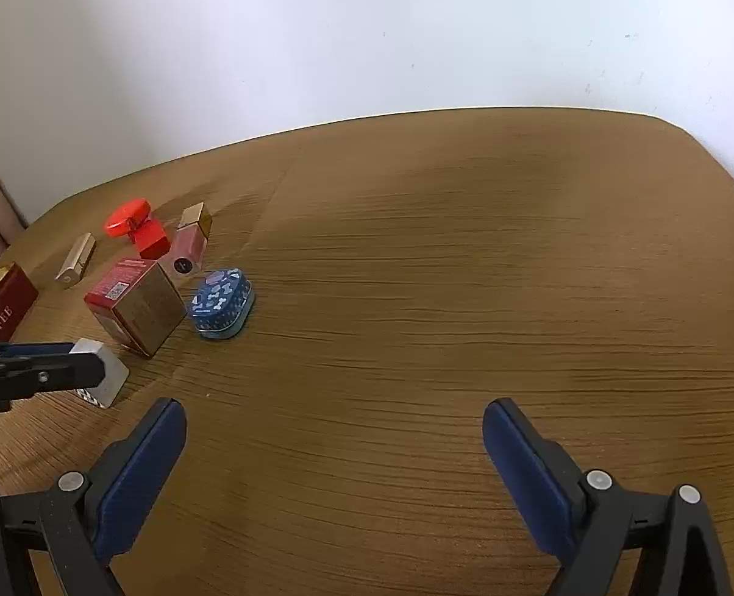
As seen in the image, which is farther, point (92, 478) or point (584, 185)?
point (584, 185)

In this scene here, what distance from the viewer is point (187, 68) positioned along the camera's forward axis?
41.5 cm

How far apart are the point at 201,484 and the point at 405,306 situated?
119 millimetres

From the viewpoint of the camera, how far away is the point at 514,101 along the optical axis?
1.207ft

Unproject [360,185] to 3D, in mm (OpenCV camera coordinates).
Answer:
(-4, -79, 257)

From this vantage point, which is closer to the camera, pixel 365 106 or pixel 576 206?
pixel 576 206

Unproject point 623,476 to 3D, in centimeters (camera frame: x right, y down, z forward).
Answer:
(10.5, 7.1, 11.2)

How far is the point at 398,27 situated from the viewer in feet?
1.115

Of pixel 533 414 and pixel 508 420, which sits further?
pixel 533 414

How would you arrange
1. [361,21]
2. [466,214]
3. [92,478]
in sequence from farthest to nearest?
[361,21]
[466,214]
[92,478]

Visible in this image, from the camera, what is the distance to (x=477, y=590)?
92 millimetres

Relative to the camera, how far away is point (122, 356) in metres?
0.194

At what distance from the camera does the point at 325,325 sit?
174mm

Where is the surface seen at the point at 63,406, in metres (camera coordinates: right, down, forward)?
(-0.194, 0.072, 0.176)

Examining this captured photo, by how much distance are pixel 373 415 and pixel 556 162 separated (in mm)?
260

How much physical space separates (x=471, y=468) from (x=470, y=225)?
14.2cm

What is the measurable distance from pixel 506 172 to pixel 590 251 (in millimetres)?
96

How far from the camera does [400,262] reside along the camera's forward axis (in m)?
0.198

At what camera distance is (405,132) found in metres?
0.316

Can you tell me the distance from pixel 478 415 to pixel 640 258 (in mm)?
159

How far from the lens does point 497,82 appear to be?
358 mm

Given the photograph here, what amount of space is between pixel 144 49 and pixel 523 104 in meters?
0.528

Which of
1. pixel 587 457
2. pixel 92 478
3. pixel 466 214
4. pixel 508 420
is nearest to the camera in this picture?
pixel 92 478
